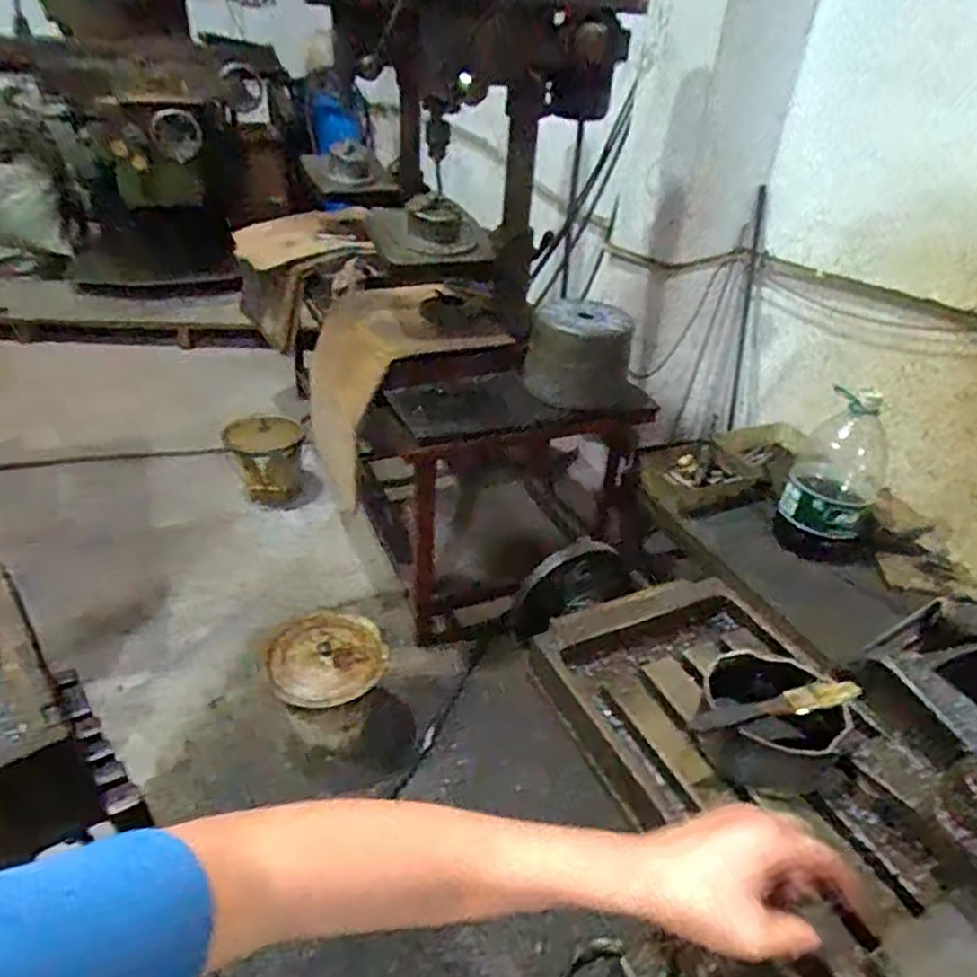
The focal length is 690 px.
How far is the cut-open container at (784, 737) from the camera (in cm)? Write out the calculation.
Edge pixels: (690, 723), (853, 723)
Real size ≈ 13.7 cm
Size in pixels = 853 - 690 = 163 px
Depth = focal length · real size / size in pixels = 690 · 13.7 / 163 = 58.0 cm
